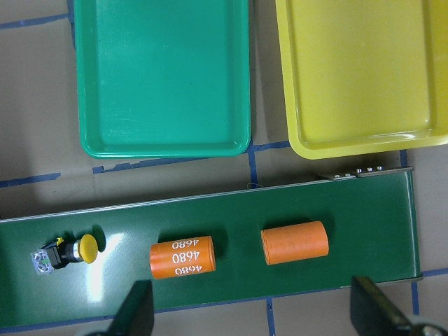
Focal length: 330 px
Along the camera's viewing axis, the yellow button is 44.2 cm out.
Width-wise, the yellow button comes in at 2.4 cm.
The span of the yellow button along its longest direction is 3.7 cm.
